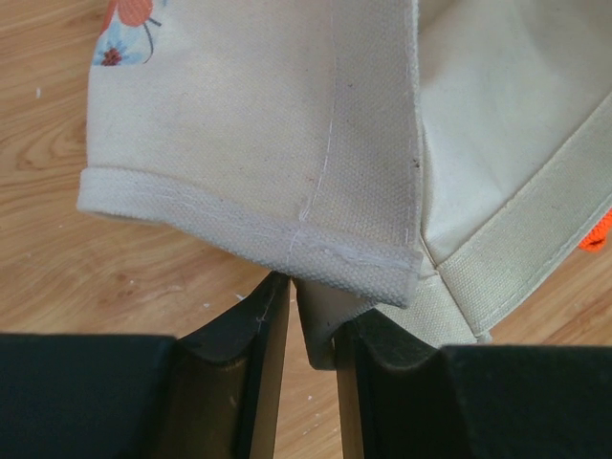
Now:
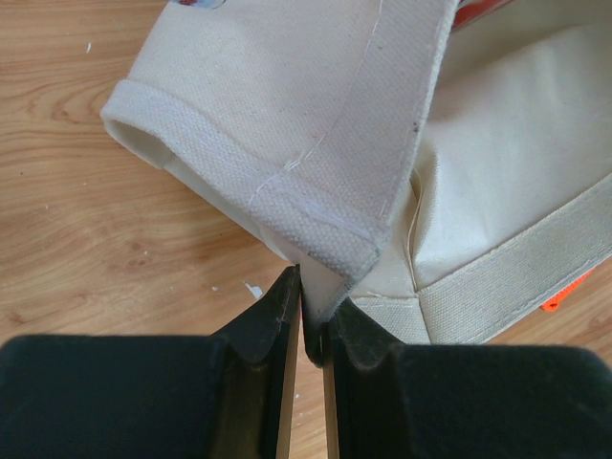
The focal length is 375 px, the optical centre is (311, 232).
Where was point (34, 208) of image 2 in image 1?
[18, 259]
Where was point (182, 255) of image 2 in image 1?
[167, 278]
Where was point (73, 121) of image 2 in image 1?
[37, 168]
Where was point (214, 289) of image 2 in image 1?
[206, 305]
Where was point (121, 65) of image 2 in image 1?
[73, 103]
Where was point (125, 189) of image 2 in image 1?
[100, 224]
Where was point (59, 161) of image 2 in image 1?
[32, 209]
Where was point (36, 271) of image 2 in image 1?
[32, 317]
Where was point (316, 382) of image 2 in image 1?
[327, 381]
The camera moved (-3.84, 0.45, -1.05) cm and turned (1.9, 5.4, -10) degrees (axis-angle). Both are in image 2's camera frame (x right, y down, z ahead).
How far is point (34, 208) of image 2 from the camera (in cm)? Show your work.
Match in image 1: (18, 259)
Lens distortion: small
Corrected for the turn = (18, 259) rotated by (-1.9, -5.4, 10) degrees = (-45, 215)
Shift in x = -45 - 34 = -79 px
Pixels from centre = -45 - 311 = -356 px
Depth = (focal length · move right - pixels from centre · move ahead) / shift = (375 · (-3.84) - (-356) · (-1.05)) / (-79) = (-1440 - 373.8) / (-79) = -1813.8 / (-79) = 23.0 cm
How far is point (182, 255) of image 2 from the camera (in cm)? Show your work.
Match in image 1: (167, 278)
Lens distortion: small
Corrected for the turn = (167, 278) rotated by (-1.9, -5.4, 10) degrees = (117, 263)
Shift in x = 117 - 182 = -65 px
Pixels from centre = 117 - 311 = -194 px
Depth = (focal length · move right - pixels from centre · move ahead) / shift = (375 · (-3.84) - (-194) · (-1.05)) / (-65) = (-1440 - 203.7) / (-65) = -1643.7 / (-65) = 25.3 cm
